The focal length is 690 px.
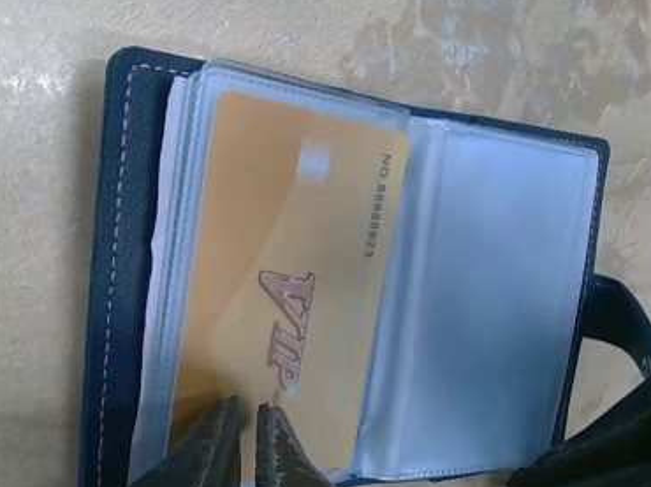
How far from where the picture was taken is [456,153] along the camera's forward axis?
17.7 centimetres

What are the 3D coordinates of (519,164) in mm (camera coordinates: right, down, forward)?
(52, -21, 189)

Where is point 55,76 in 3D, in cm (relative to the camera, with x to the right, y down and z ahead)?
(-5.2, -3.2, 13.2)

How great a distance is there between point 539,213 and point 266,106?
0.09m

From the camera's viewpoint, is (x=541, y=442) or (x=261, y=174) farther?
(x=541, y=442)

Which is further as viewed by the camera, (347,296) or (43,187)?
(347,296)

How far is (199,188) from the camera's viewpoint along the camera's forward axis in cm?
13.9

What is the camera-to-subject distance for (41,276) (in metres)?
0.13

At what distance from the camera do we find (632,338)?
230 mm

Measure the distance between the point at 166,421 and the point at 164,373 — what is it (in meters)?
0.01

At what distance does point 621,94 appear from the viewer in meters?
0.24

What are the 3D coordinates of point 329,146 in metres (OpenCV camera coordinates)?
(0.001, -0.021, 0.154)

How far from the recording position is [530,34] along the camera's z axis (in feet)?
0.68

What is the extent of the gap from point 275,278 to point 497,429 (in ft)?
0.29

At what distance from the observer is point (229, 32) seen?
0.15m

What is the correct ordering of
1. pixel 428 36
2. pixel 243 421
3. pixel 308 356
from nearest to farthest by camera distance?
pixel 243 421
pixel 308 356
pixel 428 36

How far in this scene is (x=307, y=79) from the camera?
0.16 metres

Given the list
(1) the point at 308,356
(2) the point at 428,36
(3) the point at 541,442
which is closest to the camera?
(1) the point at 308,356

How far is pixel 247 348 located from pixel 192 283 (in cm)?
2.0

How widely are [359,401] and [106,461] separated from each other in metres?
0.06

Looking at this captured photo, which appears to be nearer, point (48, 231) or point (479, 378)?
point (48, 231)

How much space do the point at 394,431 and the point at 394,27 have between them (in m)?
0.10

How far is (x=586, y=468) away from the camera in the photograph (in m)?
0.19
